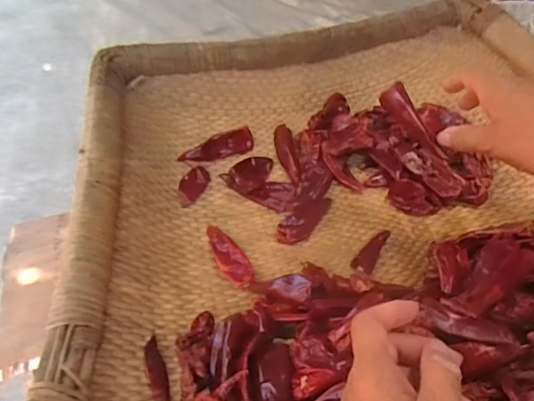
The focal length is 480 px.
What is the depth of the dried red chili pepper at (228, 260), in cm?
50.4
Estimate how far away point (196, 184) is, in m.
0.584
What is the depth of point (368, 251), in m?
0.481
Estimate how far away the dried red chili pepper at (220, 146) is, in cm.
63.3
